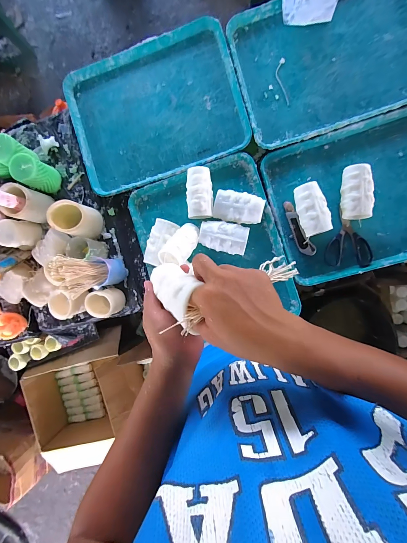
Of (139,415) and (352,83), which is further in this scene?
(352,83)

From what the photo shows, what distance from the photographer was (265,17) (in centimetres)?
64.4

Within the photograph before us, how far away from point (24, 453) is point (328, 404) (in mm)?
1390

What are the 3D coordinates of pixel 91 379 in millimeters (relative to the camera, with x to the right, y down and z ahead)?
(-597, 575, 1389)

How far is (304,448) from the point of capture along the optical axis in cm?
25.9

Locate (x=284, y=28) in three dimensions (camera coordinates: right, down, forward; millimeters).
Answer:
(199, -597, 644)

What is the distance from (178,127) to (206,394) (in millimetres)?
636

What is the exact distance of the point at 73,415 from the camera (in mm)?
1382

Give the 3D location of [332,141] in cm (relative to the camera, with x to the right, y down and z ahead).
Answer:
(31.3, -31.6, 63.3)

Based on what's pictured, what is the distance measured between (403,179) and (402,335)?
741 mm

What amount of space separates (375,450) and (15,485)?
58.06 inches

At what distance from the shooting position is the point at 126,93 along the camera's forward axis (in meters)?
0.692

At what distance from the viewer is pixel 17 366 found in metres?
1.188

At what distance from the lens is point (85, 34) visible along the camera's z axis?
145.5 cm

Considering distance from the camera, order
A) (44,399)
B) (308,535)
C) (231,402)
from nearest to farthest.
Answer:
1. (308,535)
2. (231,402)
3. (44,399)

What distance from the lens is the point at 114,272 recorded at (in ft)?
2.084

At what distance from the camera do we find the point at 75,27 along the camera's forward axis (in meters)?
1.460

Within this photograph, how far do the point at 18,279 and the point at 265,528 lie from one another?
734 mm

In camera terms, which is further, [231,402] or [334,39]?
[334,39]

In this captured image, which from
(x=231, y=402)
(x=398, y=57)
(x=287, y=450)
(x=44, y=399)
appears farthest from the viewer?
(x=44, y=399)

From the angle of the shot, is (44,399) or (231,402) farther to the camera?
(44,399)

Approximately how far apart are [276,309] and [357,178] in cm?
47.6

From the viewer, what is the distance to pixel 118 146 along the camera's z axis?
704 mm
